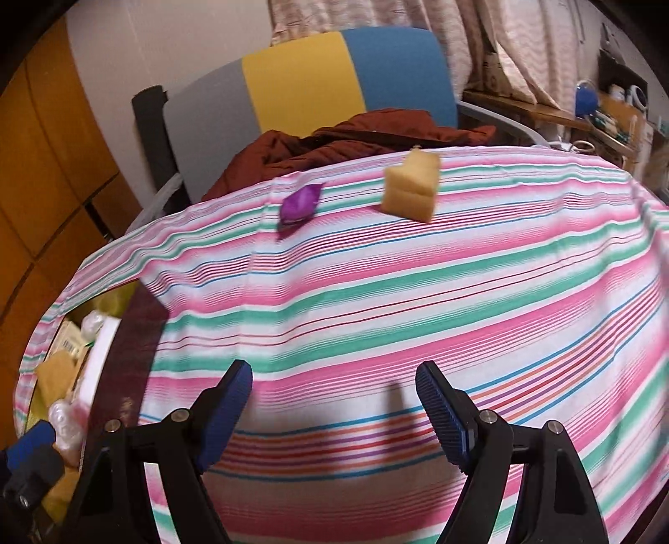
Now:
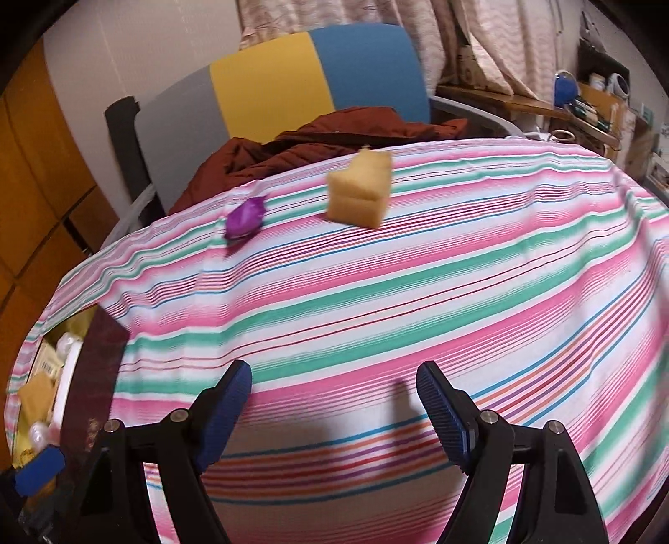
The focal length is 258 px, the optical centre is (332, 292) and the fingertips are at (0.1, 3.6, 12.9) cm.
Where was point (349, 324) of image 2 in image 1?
[408, 305]
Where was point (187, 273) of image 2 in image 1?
[237, 254]
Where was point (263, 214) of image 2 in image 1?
[317, 201]
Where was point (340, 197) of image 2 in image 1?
[396, 190]
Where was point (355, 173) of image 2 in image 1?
[410, 170]
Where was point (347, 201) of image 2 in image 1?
[403, 195]
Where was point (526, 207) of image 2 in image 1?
[555, 213]
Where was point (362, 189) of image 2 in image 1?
[416, 185]
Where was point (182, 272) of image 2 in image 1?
[230, 253]
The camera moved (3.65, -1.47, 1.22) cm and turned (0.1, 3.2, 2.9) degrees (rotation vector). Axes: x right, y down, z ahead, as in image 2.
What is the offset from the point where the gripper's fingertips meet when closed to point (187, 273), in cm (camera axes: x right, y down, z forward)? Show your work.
Same point in image 1: (237, 254)
Lens distortion: too large to triangulate
Depth by eye ≈ 25.1 cm
Right of the camera ≈ -16.0 cm
Down from the camera ≈ -2.1 cm
Offset = (right, down, depth) − fingertips = (-16.0, -2.1, 25.1) − (0.1, 3.6, 12.9) = (-16.1, -5.7, 12.2) cm
Between the fingers? no
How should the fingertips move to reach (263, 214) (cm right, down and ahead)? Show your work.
Same point in image 1: (317, 201)
Lens distortion: too large to triangulate
Depth by eye ≈ 25.0 cm
Right of the camera ≈ -7.1 cm
Down from the camera ≈ -8.1 cm
Offset = (right, down, depth) − fingertips = (-7.1, -8.1, 25.0) − (0.1, 3.6, 12.9) = (-7.2, -11.7, 12.1) cm
Between the fingers? no
